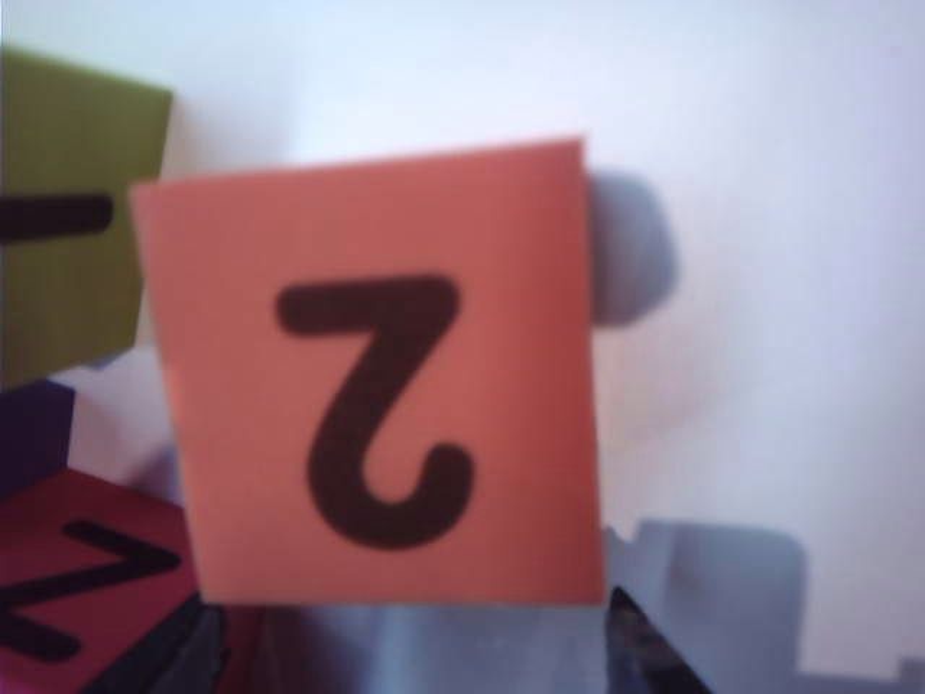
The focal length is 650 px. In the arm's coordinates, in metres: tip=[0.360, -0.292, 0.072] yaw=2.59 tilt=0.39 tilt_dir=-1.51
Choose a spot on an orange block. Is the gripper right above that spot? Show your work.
Orange block: at (377, 376)
Spot straight below the gripper: (471, 507)
Gap right in the picture ≈ 0.002 m
Gap up in the picture ≈ 0.039 m
Picture right, in the arm's axes = (cos(yaw), sin(yaw)) = (cos(2.59), sin(2.59)) = (-0.852, 0.524)
Picture up, in the arm's axes = (-sin(yaw), cos(yaw)) = (-0.524, -0.852)
Move = gap right × picture right + gap up × picture up = 0.002 × (-0.852, 0.524) + 0.039 × (-0.524, -0.852) = (-0.022, -0.032) m
Goal = tip + move = (0.360, -0.292) + (-0.022, -0.032) = (0.338, -0.324) m
Length of the move = √((-0.022)² + (-0.032)²) = 0.039 m
Lined up (within 0.02 m)? 0.039 ≥ 0.02, so no
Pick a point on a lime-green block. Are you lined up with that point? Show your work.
Lime-green block: at (65, 216)
Spot straight below the gripper: (471, 507)
Gap right in the picture ≈ -0.060 m
Gap up in the picture ≈ 0.055 m
Picture right, in the arm's axes = (cos(yaw), sin(yaw)) = (cos(2.59), sin(2.59)) = (-0.852, 0.524)
Picture up, in the arm's axes = (-sin(yaw), cos(yaw)) = (-0.524, -0.852)
Move = gap right × picture right + gap up × picture up = -0.060 × (-0.852, 0.524) + 0.055 × (-0.524, -0.852) = (0.022, -0.078) m
Goal = tip + move = (0.360, -0.292) + (0.022, -0.078) = (0.382, -0.370) m
Length of the move = √(0.022² + (-0.078)²) = 0.081 m
Lined up (within 0.02 m)? 0.081 ≥ 0.02, so no
